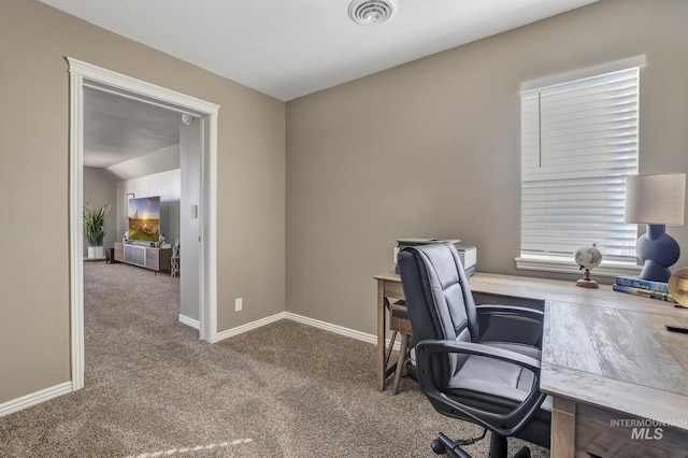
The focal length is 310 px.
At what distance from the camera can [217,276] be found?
2.87 m

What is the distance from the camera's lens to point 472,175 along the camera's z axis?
2307 mm

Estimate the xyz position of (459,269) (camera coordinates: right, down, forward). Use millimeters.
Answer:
(560, 195, 1503)

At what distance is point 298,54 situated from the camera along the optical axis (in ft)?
8.09

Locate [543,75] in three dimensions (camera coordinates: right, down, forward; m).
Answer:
(1.31, -1.01, 2.04)

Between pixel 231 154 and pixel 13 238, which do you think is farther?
pixel 231 154

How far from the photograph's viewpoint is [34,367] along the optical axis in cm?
187

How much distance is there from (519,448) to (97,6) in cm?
343

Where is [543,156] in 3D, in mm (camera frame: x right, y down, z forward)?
(1331, -484, 2070)

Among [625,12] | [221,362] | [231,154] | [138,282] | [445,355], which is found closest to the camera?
[445,355]

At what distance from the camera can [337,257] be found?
10.1 feet

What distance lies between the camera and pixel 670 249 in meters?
1.53

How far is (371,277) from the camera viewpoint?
2.84 meters

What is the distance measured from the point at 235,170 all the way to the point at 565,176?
2.67 metres

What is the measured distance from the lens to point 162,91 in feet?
7.97

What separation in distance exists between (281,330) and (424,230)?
1.73 metres

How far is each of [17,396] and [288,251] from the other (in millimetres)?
2221

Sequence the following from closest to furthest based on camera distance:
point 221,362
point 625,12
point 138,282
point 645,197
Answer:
point 645,197 < point 625,12 < point 221,362 < point 138,282

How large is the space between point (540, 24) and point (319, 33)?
147 cm

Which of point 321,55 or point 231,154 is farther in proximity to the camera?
point 231,154

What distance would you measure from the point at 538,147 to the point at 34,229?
3.23 metres

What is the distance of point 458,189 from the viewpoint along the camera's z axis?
237 cm

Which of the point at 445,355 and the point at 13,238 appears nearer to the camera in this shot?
the point at 445,355
